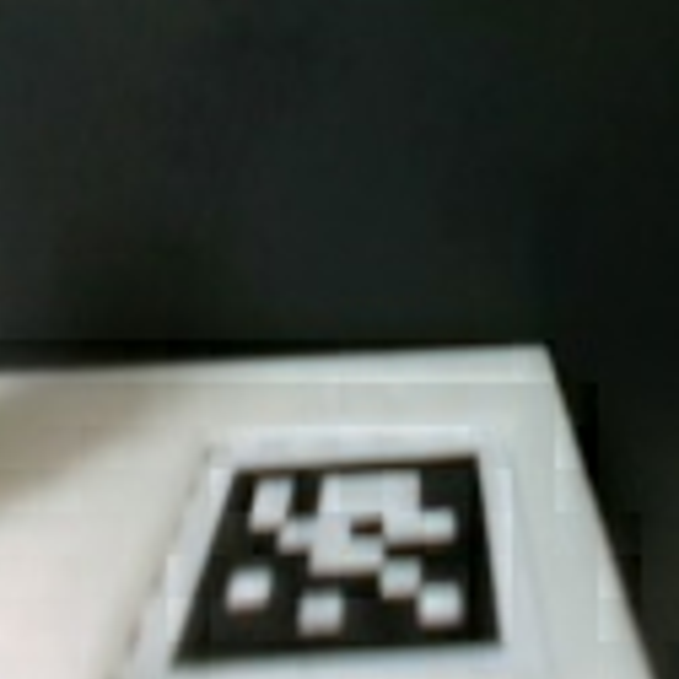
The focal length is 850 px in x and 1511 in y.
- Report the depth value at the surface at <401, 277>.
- It's 8.7 centimeters away.
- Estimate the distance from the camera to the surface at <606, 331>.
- Estimated at 8.5 centimeters.
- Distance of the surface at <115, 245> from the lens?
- The camera is 8.9 centimeters from the surface at <115, 245>.
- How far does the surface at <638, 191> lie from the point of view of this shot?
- 8.3 centimeters, roughly.
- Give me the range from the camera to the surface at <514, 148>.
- 8.3 centimeters or so.
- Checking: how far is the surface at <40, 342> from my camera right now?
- The camera is 9.2 centimeters from the surface at <40, 342>.
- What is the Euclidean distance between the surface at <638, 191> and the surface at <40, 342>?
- 6.2 centimeters
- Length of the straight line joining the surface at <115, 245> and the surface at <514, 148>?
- Around 4.1 centimeters.
